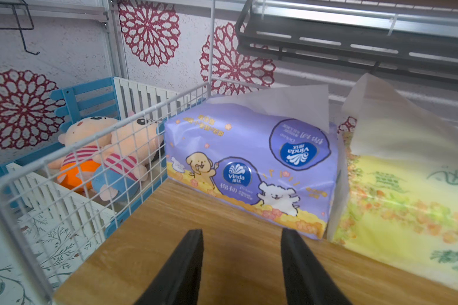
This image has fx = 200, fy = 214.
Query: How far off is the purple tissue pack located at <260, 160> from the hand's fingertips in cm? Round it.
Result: 6 centimetres
